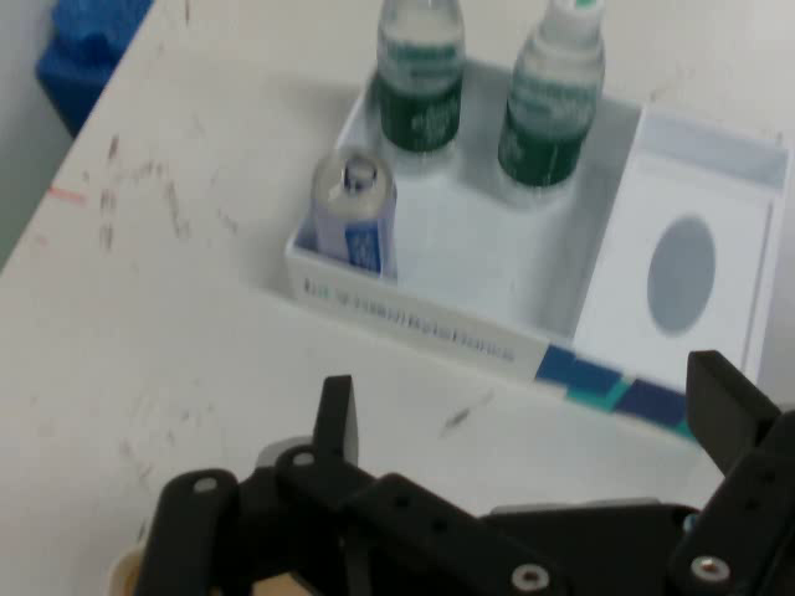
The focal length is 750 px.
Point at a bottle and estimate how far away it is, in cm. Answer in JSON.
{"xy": [559, 73], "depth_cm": 45.8}
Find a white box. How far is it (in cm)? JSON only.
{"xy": [542, 294], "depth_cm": 55.3}
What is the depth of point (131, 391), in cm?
52.3
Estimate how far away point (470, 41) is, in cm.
66.2
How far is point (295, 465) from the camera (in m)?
0.133
